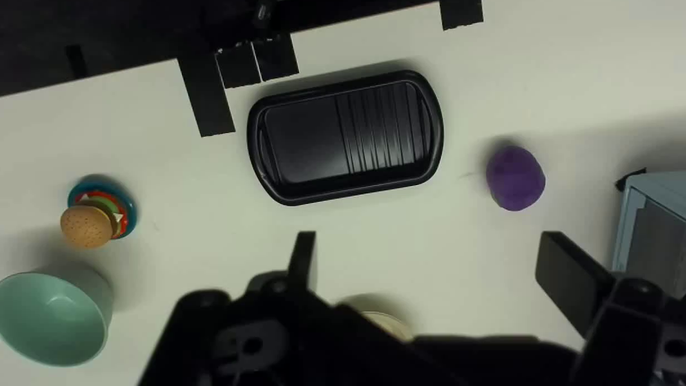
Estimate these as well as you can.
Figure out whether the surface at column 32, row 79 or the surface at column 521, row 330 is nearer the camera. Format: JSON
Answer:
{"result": "surface at column 521, row 330"}
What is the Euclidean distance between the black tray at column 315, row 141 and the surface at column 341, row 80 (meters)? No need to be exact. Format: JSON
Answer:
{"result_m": 0.09}
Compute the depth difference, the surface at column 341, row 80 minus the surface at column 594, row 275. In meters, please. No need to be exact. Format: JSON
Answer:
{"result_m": 0.42}
